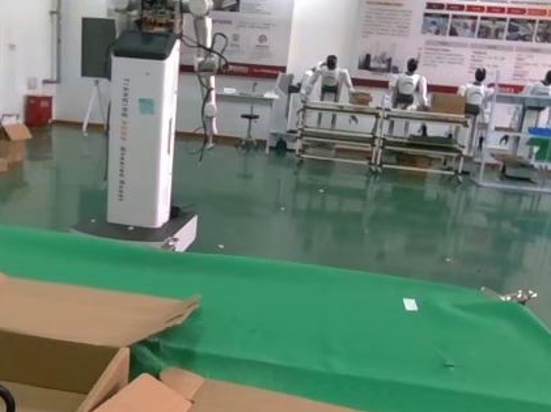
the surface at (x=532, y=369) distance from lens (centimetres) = 57.4
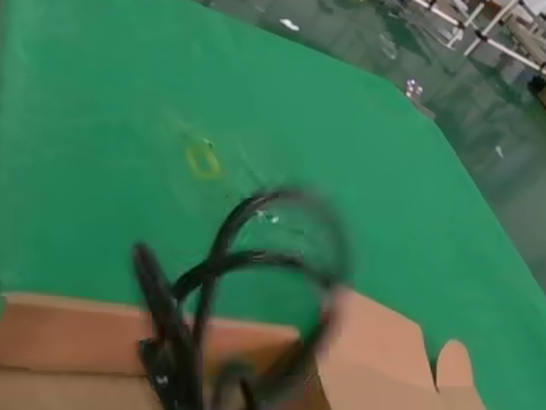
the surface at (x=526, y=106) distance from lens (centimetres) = 450.1
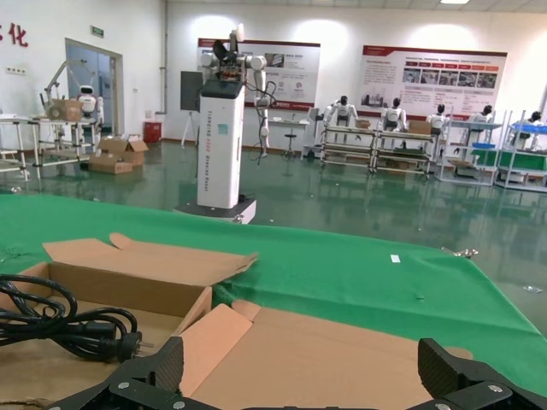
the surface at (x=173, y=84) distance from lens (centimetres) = 677.0
